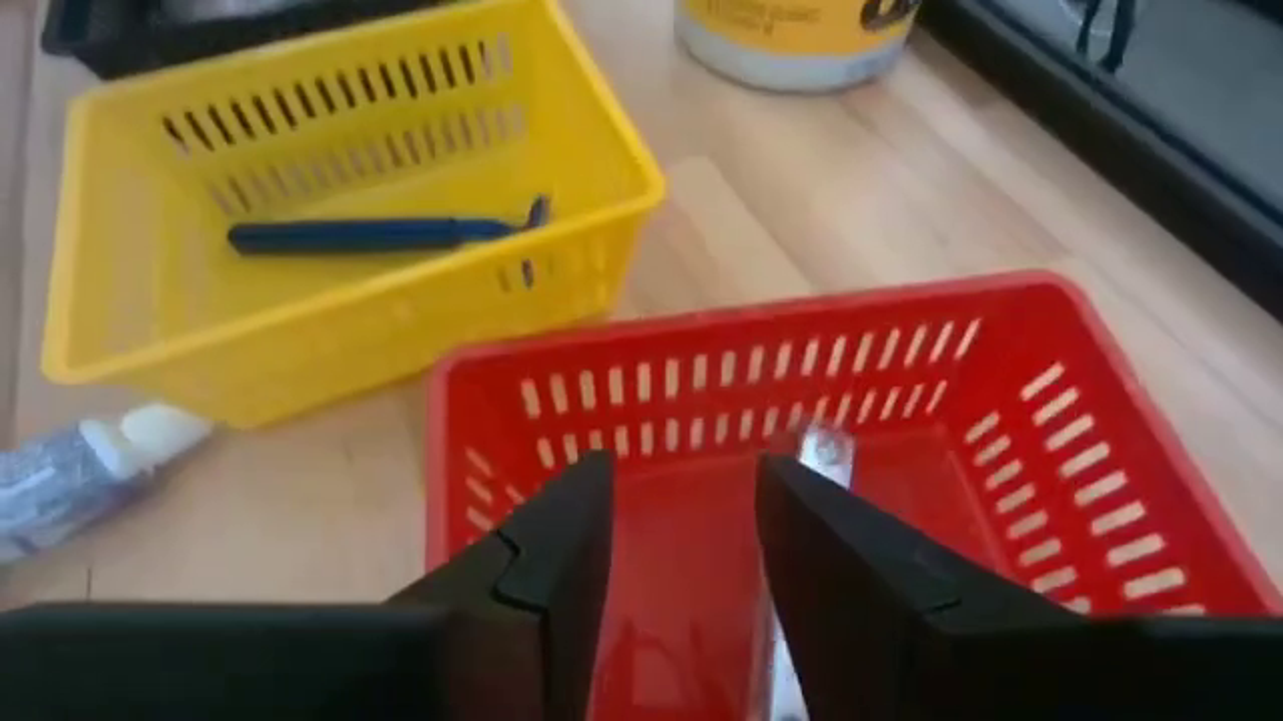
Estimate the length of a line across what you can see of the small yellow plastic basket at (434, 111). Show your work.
Real span ≈ 15.2 cm
Edge pixels: (53, 286), (641, 143)
Span in the image = √((641 − 53)² + (286 − 143)²) = 605 px
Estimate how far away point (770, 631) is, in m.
0.16
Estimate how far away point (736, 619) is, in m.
0.17
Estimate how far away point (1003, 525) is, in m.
0.17
